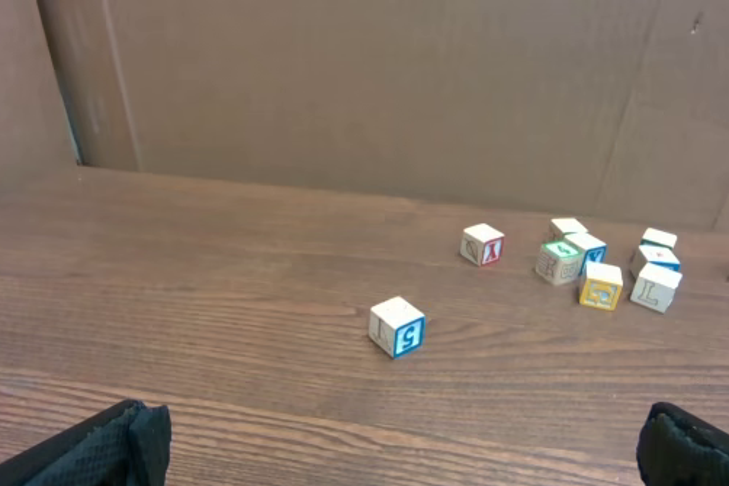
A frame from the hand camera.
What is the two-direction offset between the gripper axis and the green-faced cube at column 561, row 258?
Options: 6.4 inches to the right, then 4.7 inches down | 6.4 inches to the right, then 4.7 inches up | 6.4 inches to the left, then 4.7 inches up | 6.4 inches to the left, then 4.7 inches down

6.4 inches to the right, then 4.7 inches down

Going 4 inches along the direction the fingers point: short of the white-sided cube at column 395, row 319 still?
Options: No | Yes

Yes

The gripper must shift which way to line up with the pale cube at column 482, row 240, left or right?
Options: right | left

right

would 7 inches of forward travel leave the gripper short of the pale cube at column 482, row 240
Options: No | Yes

Yes

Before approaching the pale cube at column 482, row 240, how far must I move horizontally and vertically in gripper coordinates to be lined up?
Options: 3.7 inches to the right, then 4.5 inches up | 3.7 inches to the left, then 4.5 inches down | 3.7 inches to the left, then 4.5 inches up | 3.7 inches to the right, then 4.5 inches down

3.7 inches to the right, then 4.5 inches down

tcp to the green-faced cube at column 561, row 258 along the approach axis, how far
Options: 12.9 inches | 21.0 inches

12.9 inches

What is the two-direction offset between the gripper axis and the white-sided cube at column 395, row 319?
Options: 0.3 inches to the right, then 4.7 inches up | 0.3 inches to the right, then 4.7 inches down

0.3 inches to the right, then 4.7 inches down

